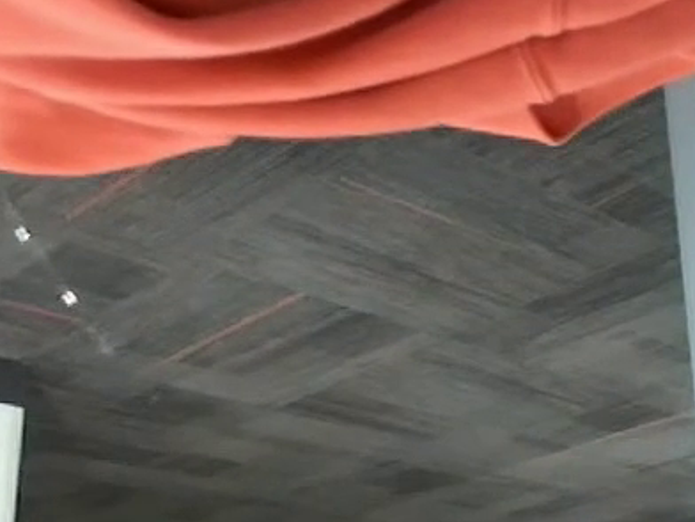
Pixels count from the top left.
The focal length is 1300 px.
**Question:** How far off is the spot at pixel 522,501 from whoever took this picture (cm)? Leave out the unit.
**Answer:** 397.9

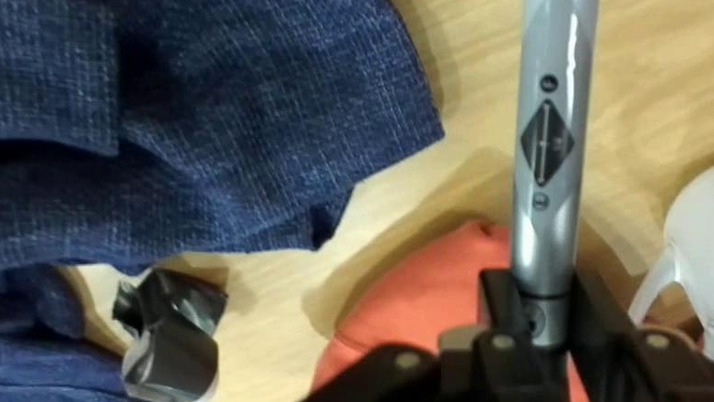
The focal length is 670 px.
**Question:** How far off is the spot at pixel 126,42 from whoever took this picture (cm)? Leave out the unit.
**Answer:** 31.5

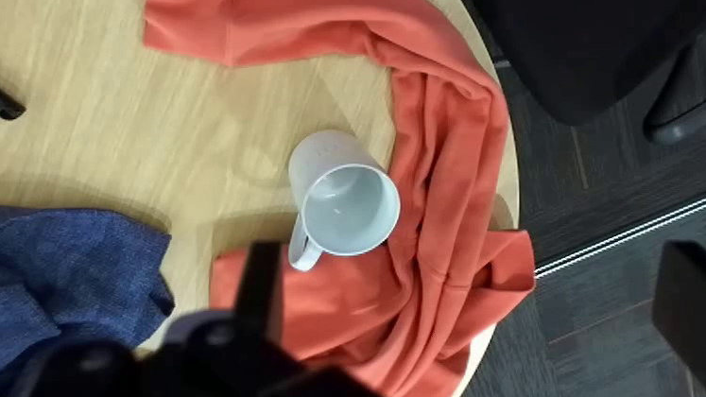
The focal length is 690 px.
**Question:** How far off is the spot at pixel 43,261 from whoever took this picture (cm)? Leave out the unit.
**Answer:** 70.9

